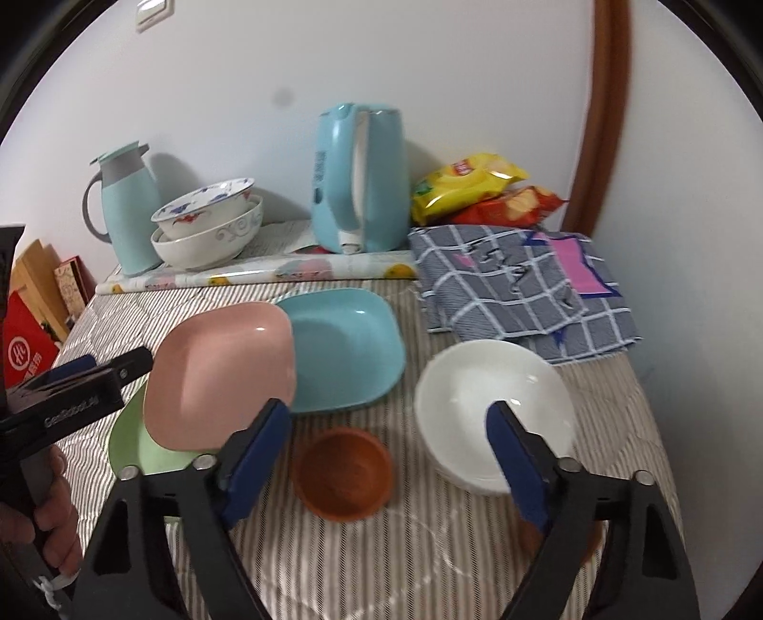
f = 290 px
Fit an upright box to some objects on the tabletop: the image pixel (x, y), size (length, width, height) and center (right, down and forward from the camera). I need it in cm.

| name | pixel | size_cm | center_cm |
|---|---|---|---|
| brown bowl | [343, 474] | [7.0, 6.7, 2.7] | [-2.7, 12.2, 18.9] |

